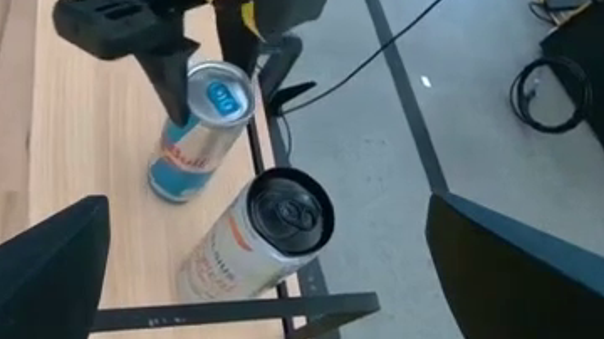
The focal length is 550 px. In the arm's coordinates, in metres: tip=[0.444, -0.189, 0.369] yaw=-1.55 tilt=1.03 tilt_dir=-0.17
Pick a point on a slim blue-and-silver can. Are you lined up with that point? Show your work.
Slim blue-and-silver can: at (198, 135)
Where the gripper would land if lowered vertically: below the picture
Offset right in the picture ≈ 0.036 m
Offset up in the picture ≈ 0.161 m
Picture right, in the arm's axes = (cos(yaw), sin(yaw)) = (cos(-1.55), sin(-1.55)) = (0.021, -1.000)
Picture up, in the arm's axes = (-sin(yaw), cos(yaw)) = (1.000, 0.021)
Move = offset right * picture right + offset up * picture up = 0.036 * (0.021, -1.000) + 0.161 * (1.000, 0.021) = (0.162, -0.033) m
New position = tip + move = (0.444, -0.189) + (0.162, -0.033) = (0.606, -0.222) m
Distance to move = sqrt(0.162^2 + (-0.033)^2) = 0.165 m
Lined up (within 0.02 m)? 0.165 >= 0.02, so no
